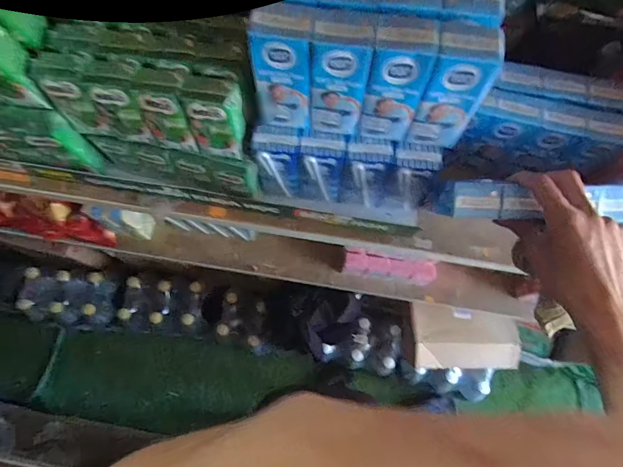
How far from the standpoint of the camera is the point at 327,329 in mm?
1033

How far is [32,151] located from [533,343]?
1.283 metres

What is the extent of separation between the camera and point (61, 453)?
1.142 m

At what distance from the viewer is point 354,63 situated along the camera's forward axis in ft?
1.036

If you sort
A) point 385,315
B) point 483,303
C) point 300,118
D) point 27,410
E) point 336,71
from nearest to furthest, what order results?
point 336,71, point 300,118, point 483,303, point 385,315, point 27,410

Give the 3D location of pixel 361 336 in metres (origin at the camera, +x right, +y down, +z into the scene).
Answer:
(0.141, 0.293, 1.073)

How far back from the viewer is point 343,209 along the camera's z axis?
0.516 metres

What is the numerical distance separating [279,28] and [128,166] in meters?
0.286

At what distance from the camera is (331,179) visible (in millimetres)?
455

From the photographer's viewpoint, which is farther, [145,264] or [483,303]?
[145,264]

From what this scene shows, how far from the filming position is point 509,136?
0.443 m

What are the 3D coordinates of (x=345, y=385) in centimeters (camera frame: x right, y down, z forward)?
(11.8, 53.0, 131.6)

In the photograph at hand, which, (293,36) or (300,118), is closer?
(293,36)

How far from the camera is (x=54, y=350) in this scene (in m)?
1.350

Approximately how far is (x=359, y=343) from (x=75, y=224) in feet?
2.520

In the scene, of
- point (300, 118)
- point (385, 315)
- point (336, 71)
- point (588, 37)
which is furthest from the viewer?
point (385, 315)

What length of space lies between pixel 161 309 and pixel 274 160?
2.726 ft

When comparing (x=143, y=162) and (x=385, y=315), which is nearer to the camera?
(x=143, y=162)

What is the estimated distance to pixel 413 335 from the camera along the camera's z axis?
1031 millimetres

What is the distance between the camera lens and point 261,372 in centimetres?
131.2

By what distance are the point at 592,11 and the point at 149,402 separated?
5.194 ft

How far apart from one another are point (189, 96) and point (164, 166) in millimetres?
136

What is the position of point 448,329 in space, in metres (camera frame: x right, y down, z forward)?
(0.453, 0.318, 1.251)
